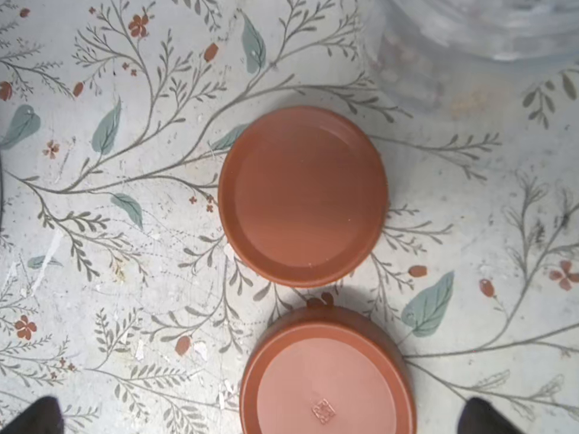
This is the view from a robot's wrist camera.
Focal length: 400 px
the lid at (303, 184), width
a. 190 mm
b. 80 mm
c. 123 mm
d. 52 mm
b. 80 mm
